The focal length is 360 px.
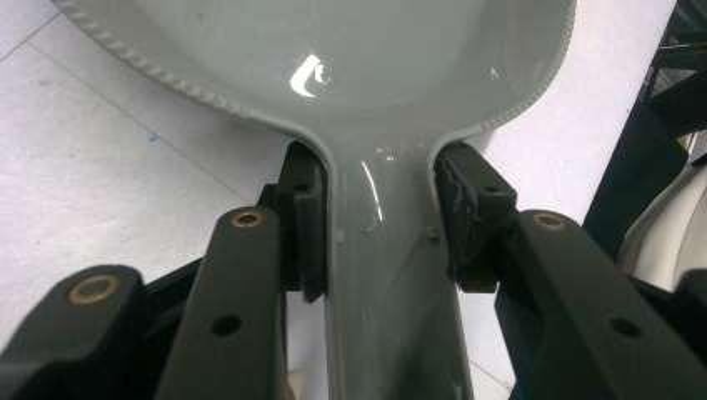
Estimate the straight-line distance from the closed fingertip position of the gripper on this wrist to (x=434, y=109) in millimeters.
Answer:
34

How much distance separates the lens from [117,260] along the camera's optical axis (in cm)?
10.2

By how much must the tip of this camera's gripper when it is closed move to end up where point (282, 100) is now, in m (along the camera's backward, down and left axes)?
(-0.001, -0.025, 0.026)

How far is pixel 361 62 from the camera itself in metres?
0.120

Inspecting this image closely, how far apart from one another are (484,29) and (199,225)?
0.125m

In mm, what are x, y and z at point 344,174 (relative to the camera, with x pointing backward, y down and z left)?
(-94, -7, 2)

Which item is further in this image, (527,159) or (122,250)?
(527,159)

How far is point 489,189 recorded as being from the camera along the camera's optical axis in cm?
8.0

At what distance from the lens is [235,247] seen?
69 millimetres

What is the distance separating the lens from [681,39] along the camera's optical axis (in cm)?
71.4

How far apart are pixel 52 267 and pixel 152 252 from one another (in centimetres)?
2.4

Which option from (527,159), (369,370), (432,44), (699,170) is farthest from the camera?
(699,170)

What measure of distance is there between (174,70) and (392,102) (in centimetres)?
6.7

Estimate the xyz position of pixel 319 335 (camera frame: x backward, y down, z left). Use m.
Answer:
(-0.116, 0.044, 0.011)

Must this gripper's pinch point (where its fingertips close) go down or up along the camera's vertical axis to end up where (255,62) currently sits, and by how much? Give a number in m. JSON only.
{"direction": "up", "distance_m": 0.036}

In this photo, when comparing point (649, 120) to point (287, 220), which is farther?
point (649, 120)

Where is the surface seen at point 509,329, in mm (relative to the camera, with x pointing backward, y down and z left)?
(-79, 28, -34)

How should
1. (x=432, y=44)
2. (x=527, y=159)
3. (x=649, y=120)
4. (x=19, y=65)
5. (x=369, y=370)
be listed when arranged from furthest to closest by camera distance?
(x=649, y=120), (x=527, y=159), (x=432, y=44), (x=19, y=65), (x=369, y=370)

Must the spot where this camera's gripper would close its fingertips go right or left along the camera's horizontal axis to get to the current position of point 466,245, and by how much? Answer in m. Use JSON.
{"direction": "right", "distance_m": 0.021}

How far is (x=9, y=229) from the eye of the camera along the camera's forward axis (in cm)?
9.5

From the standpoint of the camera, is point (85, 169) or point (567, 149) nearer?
point (85, 169)

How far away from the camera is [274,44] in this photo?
0.110 meters

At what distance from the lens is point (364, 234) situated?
0.089 meters

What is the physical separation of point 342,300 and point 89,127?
0.294ft

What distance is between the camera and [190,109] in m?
0.116

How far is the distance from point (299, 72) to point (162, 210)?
0.194 feet
